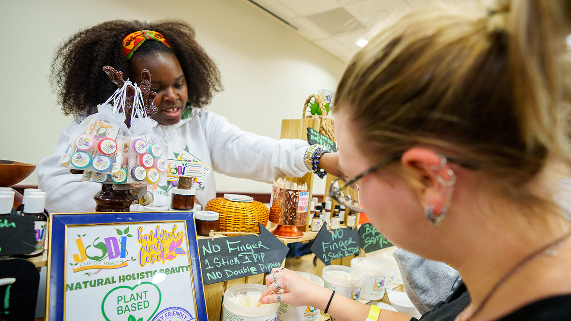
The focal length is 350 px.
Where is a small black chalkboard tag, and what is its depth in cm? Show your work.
Pixel: (239, 256)
Endpoints: (200, 262), (288, 248)
Span in the image = √((288 - 200)² + (262 - 248)²) = 89 px
Real span ≈ 18.7 cm
Distance from the camera = focal length × real span / span in the image = 350 × 18.7 / 89 = 73.5 cm
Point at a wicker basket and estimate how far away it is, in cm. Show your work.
Pixel: (238, 215)
Endpoints: (204, 209), (267, 220)
Span in the image = √((267 - 204)² + (220 - 209)²) = 64 px
Real span ≈ 14.5 cm
Distance from the camera = focal length × real span / span in the image = 350 × 14.5 / 64 = 79.3 cm
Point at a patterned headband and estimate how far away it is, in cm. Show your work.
Pixel: (139, 40)
Endpoints: (122, 47), (162, 34)
Span in the image = √((162 - 122)² + (47 - 34)²) = 42 px
Real span ≈ 12.0 cm
Distance from the camera = focal length × real span / span in the image = 350 × 12.0 / 42 = 100.0 cm
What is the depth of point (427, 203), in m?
0.407
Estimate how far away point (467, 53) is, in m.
0.357
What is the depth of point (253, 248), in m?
0.769
